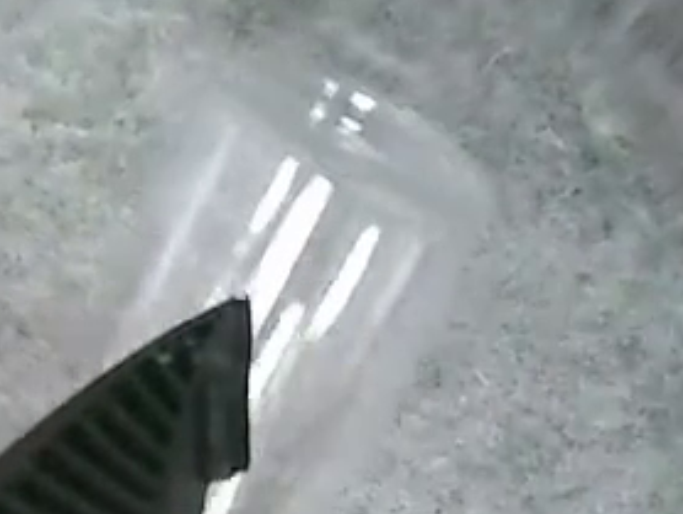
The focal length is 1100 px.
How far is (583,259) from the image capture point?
15.4 centimetres

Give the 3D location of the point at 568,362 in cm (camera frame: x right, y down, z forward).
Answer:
(3.2, 1.5, 15.8)

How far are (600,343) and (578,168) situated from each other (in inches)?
0.97

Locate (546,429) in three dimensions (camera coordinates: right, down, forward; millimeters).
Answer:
(30, 25, 161)

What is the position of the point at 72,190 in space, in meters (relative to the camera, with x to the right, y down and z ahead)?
(-0.044, -0.011, 0.182)

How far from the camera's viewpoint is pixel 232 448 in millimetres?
124

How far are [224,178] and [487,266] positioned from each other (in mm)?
43

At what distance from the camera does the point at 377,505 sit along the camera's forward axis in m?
0.174

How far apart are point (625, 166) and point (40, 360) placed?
4.09 inches

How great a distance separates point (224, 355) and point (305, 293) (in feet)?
0.164

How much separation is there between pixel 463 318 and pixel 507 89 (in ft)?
0.112

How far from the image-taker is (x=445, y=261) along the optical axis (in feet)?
0.529

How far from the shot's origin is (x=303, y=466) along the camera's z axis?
178 millimetres

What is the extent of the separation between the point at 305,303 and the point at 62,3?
0.202ft

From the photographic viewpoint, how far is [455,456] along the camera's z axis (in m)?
0.168

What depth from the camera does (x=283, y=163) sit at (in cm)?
16.7

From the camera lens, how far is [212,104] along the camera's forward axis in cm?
17.0

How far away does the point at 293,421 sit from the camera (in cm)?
17.7
